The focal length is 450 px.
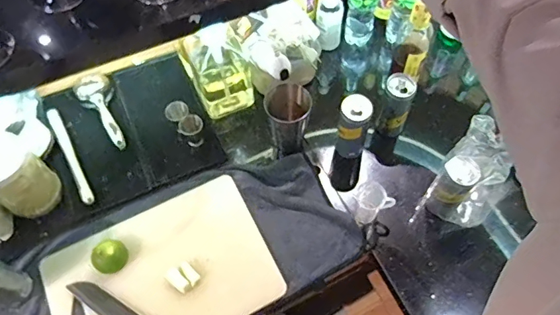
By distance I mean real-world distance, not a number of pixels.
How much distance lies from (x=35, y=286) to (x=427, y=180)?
0.693 metres

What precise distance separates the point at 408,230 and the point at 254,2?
1.530ft

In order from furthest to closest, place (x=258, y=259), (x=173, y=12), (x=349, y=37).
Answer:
(x=349, y=37) > (x=258, y=259) > (x=173, y=12)

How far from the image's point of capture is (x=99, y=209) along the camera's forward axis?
0.835 metres

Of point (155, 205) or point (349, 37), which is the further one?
point (349, 37)

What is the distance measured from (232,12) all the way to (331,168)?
0.346m

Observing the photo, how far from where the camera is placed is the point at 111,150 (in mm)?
876

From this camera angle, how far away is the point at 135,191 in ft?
2.799

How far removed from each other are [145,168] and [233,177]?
16.5cm

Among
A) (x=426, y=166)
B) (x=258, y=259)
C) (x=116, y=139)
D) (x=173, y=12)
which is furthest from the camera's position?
(x=426, y=166)

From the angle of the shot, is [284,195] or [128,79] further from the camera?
[128,79]

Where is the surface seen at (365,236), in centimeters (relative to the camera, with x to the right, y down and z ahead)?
(15.2, 13.9, 79.6)

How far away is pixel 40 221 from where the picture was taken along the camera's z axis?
834 millimetres

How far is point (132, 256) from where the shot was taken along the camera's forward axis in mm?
793

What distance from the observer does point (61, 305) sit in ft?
2.475

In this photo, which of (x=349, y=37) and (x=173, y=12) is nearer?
(x=173, y=12)

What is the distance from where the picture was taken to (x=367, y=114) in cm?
75.4

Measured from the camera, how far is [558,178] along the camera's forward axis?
10.10 inches

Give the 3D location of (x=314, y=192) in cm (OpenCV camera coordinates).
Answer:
(6.5, 6.4, 83.9)

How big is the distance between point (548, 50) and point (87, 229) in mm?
768

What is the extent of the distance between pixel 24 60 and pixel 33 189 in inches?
8.68

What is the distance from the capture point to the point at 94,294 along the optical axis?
760 millimetres

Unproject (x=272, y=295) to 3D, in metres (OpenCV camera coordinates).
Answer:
(-0.011, 0.224, 0.754)
